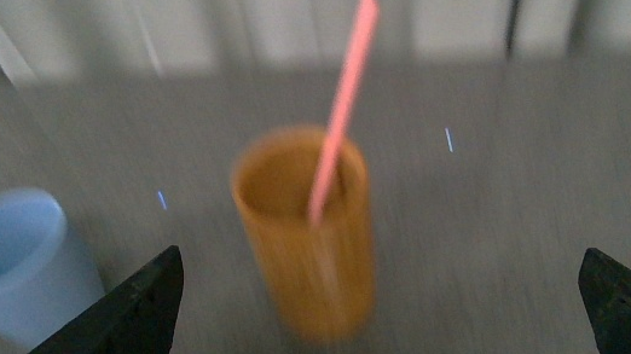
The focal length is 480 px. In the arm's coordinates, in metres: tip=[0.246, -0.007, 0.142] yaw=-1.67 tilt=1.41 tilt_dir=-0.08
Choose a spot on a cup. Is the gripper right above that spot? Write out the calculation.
Cup: at (22, 273)
Going straight down, the gripper lands: below the image
Offset right in the image ≈ -0.196 m
Offset up in the image ≈ 0.100 m
Image right, in the arm's axes = (cos(yaw), sin(yaw)) = (cos(-1.67), sin(-1.67)) = (-0.099, -0.995)
Image up, in the arm's axes = (-sin(yaw), cos(yaw)) = (0.995, -0.099)
Move = offset right * image right + offset up * image up = -0.196 * (-0.099, -0.995) + 0.100 * (0.995, -0.099) = (0.119, 0.185) m
Goal = tip + move = (0.246, -0.007) + (0.119, 0.185) = (0.365, 0.178) m
Distance to move = sqrt(0.119^2 + 0.185^2) = 0.220 m
Lined up (within 0.02 m)? 0.220 >= 0.02, so no
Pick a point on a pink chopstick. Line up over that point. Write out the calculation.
Pink chopstick: at (320, 193)
Going straight down, the gripper lands: below the image
Offset right in the image ≈ -0.023 m
Offset up in the image ≈ 0.116 m
Image right, in the arm's axes = (cos(yaw), sin(yaw)) = (cos(-1.67), sin(-1.67)) = (-0.099, -0.995)
Image up, in the arm's axes = (-sin(yaw), cos(yaw)) = (0.995, -0.099)
Move = offset right * image right + offset up * image up = -0.023 * (-0.099, -0.995) + 0.116 * (0.995, -0.099) = (0.118, 0.011) m
Goal = tip + move = (0.246, -0.007) + (0.118, 0.011) = (0.364, 0.004) m
Distance to move = sqrt(0.118^2 + 0.011^2) = 0.119 m
Lined up before the move (within 0.02 m)? 0.119 >= 0.02, so no
